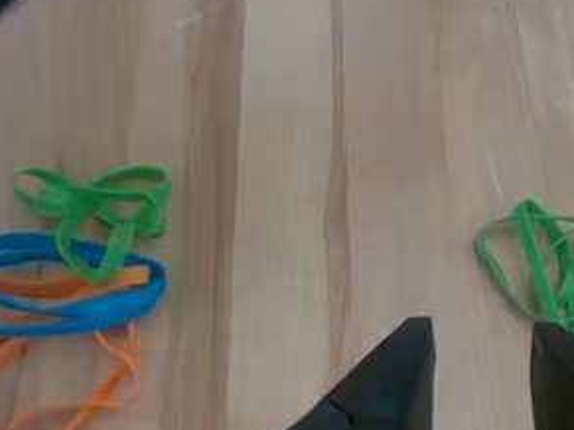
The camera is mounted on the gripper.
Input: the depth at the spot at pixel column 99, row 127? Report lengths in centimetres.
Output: 29.6 centimeters
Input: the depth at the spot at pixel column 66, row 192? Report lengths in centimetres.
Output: 27.5 centimeters
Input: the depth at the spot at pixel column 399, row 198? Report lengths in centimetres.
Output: 28.0 centimeters
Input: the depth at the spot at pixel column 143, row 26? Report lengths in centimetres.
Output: 32.1 centimeters
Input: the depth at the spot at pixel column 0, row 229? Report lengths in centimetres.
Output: 27.5 centimeters
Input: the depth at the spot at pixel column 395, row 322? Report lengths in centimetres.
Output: 25.5 centimeters
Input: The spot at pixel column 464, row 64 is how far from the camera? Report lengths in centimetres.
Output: 31.2 centimeters
